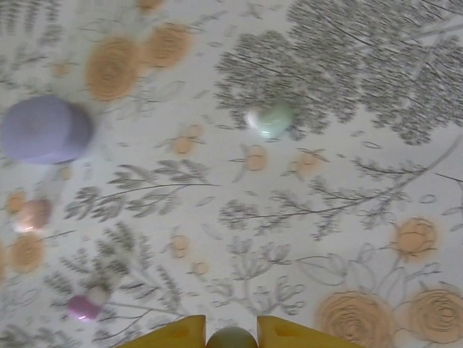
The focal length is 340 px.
Input: Looking at the lilac earbud at column 84, row 308, how wide is it?
Output: 1.8 cm
Input: Need depth of the lilac earbud at column 84, row 308 from the camera.
Output: 20.5 cm
